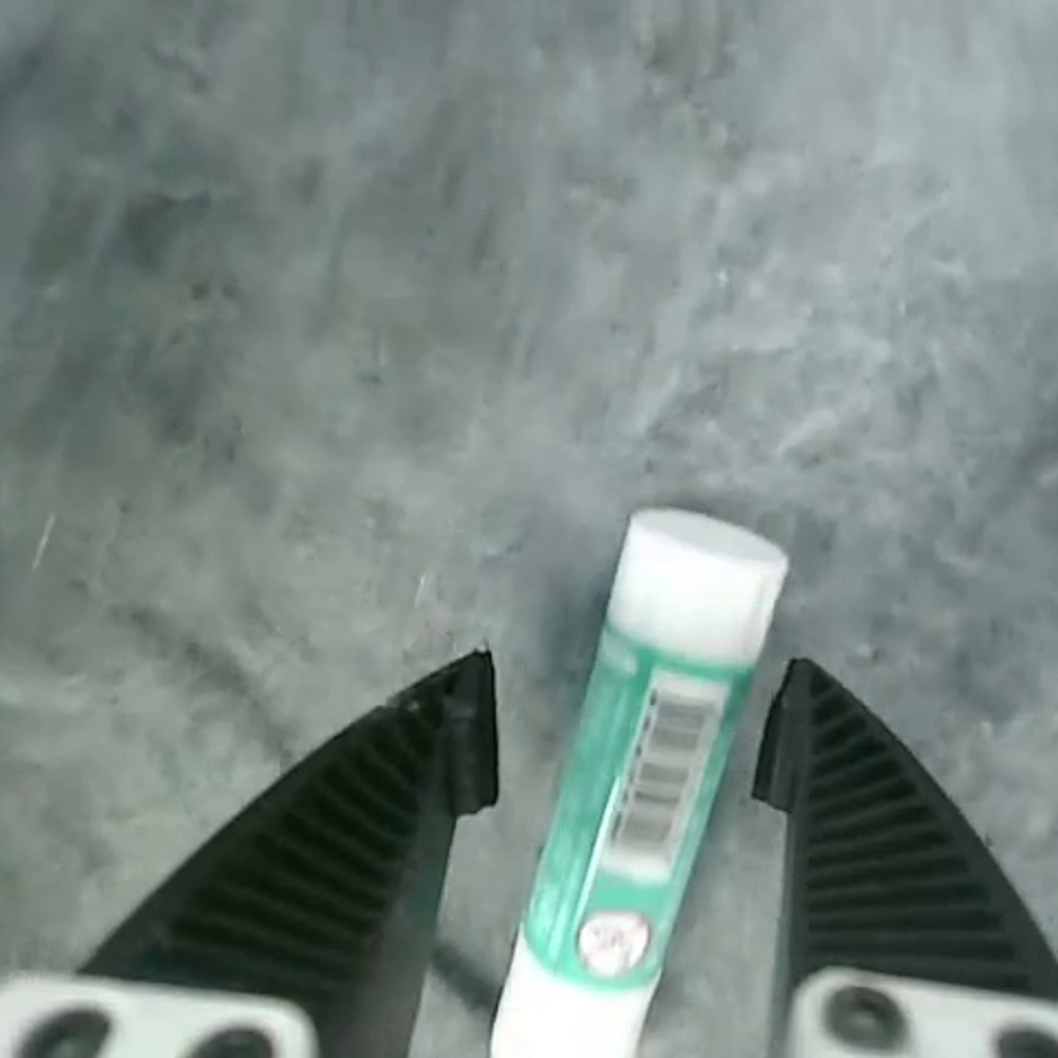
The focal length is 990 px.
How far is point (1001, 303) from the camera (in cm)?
12.3
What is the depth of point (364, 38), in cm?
11.4
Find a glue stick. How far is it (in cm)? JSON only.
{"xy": [697, 585], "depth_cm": 11.8}
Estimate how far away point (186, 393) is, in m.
0.124
